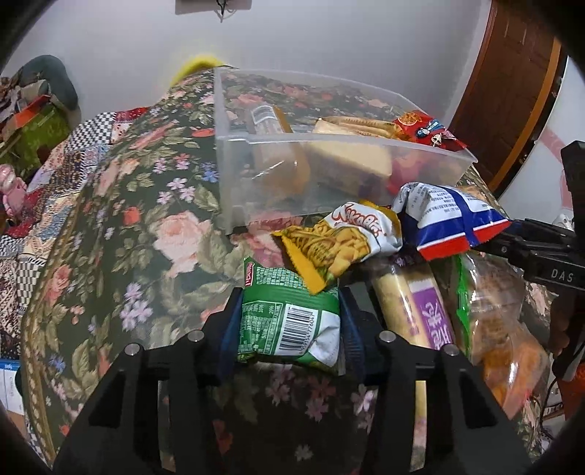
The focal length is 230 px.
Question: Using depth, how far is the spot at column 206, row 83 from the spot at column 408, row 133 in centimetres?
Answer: 38.2 centimeters

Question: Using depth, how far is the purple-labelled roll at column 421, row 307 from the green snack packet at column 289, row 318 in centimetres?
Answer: 7.5 centimeters

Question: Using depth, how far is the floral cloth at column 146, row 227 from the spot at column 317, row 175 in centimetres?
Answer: 12.7 centimeters

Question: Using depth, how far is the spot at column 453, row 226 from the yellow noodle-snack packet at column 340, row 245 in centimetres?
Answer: 7.2 centimeters

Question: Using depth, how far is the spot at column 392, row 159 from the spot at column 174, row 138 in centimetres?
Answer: 22.4 centimeters

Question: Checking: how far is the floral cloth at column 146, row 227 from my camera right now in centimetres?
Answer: 14.0 centimeters

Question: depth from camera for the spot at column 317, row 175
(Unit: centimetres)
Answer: 13.8 centimeters

